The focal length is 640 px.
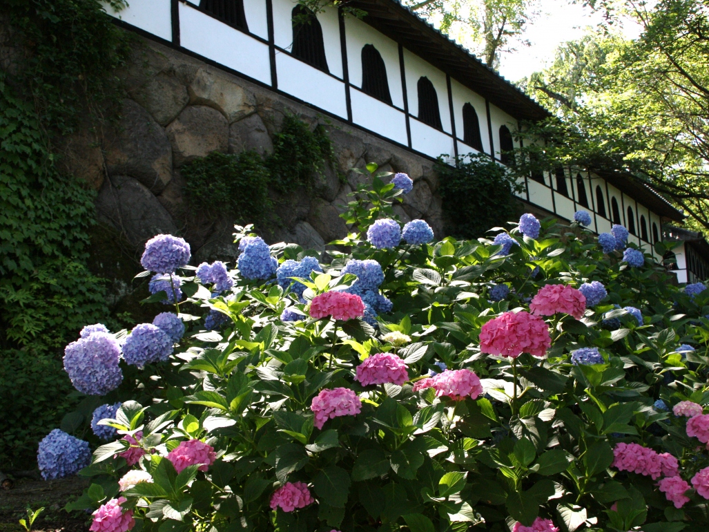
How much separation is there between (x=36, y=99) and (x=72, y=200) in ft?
3.25

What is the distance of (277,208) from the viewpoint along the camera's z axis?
8.29 m

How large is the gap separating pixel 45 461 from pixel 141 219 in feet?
15.3

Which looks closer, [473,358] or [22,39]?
[473,358]

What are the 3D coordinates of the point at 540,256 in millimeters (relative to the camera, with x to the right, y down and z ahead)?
(1014, -50, 3513)

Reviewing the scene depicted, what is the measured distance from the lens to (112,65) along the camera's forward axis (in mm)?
6705

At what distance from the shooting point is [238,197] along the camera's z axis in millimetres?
7564

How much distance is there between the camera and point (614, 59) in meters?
14.4

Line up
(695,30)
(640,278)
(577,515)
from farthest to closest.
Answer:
(695,30) > (640,278) > (577,515)

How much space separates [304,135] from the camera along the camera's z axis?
8.71m

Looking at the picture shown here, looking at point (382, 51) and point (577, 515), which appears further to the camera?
point (382, 51)

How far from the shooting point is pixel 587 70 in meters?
25.5

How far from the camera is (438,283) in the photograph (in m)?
2.94

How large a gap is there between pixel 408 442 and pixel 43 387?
13.1ft

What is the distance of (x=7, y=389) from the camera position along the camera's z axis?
475cm

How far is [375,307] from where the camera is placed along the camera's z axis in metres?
2.87

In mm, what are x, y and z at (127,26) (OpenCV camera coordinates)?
(-2520, -2652, 7141)

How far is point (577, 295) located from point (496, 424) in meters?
0.49

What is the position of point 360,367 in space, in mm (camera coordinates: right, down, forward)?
(19, 306, 1927)

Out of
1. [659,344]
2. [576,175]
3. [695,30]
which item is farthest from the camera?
[576,175]

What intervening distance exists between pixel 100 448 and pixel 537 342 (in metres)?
1.38

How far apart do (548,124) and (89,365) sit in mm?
14504

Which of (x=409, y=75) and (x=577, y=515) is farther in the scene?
(x=409, y=75)
